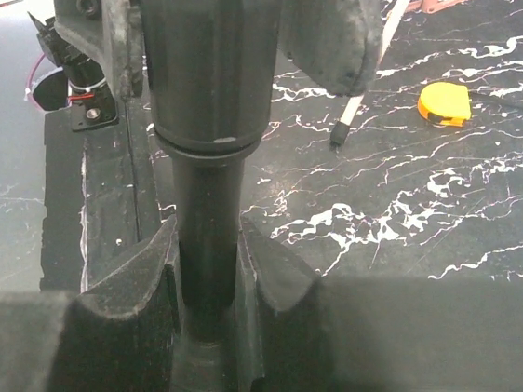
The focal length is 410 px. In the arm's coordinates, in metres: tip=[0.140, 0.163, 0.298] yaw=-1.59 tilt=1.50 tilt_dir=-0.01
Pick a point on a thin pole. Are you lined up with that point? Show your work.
Thin pole: at (207, 216)
Going straight down, the gripper lands at: (211, 224)
Gap right in the image: about 0.004 m
Gap up in the image: about -0.021 m
Image right, in the arm's axes = (cos(yaw), sin(yaw)) = (cos(-1.59), sin(-1.59)) = (-0.019, -1.000)
Image up, in the arm's axes = (-sin(yaw), cos(yaw)) = (1.000, -0.019)
Move = gap right * image right + gap up * image up = 0.004 * (-0.019, -1.000) + (-0.021) * (1.000, -0.019) = (-0.021, -0.004) m
New position = tip + move = (0.140, 0.163) + (-0.021, -0.004) = (0.119, 0.159) m
Length of the move = sqrt((-0.021)^2 + (-0.004)^2) = 0.021 m
Lined up (within 0.02 m)? 0.021 >= 0.02, so no
